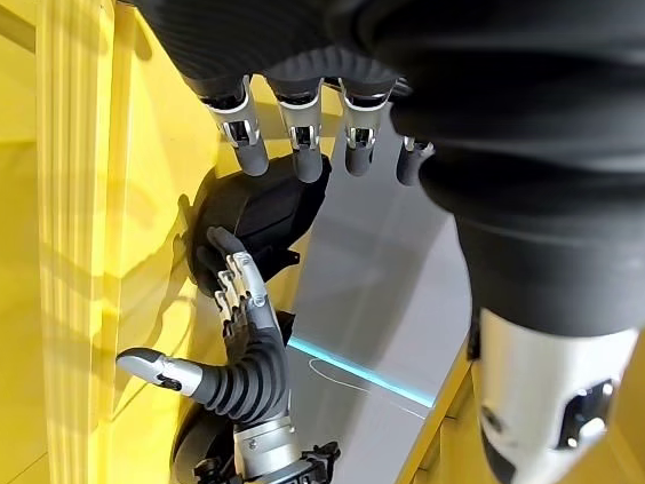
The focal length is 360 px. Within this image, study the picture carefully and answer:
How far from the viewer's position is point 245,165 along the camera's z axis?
0.175 metres

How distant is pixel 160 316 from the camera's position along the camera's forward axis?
0.313m

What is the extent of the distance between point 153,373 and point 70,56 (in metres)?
0.169

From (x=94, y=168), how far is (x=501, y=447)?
22.2 cm

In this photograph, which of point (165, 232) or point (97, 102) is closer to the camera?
point (97, 102)

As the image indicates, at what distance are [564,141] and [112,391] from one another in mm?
326

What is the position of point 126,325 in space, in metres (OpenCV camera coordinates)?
(-0.147, 0.063, 0.269)

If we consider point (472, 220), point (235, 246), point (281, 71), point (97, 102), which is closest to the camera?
point (472, 220)

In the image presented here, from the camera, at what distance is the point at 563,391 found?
6.3cm

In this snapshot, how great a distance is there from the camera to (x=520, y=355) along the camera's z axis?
0.064m

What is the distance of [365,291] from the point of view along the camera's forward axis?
85.5 cm

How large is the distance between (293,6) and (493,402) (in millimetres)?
87

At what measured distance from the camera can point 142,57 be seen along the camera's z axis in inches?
7.89

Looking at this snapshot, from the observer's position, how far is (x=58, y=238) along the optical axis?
8.61 inches

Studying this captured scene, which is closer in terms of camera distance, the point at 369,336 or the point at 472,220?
the point at 472,220

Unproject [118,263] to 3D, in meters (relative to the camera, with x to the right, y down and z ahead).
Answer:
(-0.134, 0.015, 0.237)

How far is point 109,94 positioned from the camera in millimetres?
194

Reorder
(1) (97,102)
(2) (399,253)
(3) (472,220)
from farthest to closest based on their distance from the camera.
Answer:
(2) (399,253)
(1) (97,102)
(3) (472,220)

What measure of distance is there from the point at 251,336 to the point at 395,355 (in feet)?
2.299

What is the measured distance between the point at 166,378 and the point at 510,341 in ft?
0.638

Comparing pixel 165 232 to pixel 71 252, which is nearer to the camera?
pixel 71 252

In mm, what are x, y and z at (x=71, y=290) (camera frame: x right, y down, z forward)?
(-160, 31, 229)

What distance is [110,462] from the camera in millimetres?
308
